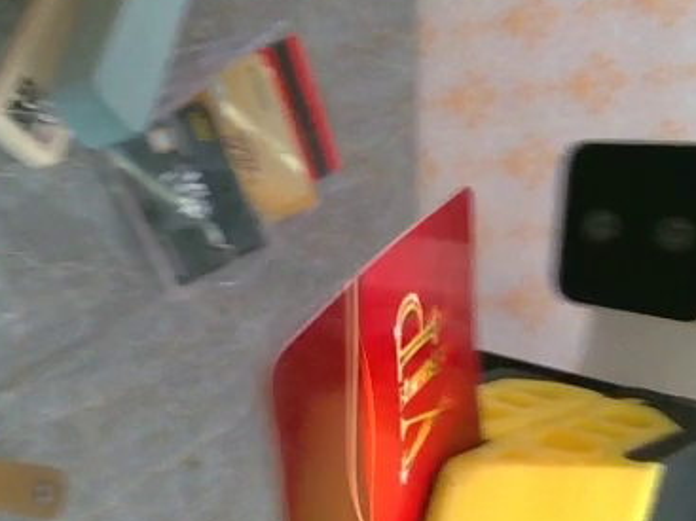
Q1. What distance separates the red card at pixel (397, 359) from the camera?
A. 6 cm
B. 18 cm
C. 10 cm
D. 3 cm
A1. C.

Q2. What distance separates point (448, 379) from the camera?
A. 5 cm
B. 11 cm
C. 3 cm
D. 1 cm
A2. B.

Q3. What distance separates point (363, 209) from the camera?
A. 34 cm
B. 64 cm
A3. B.

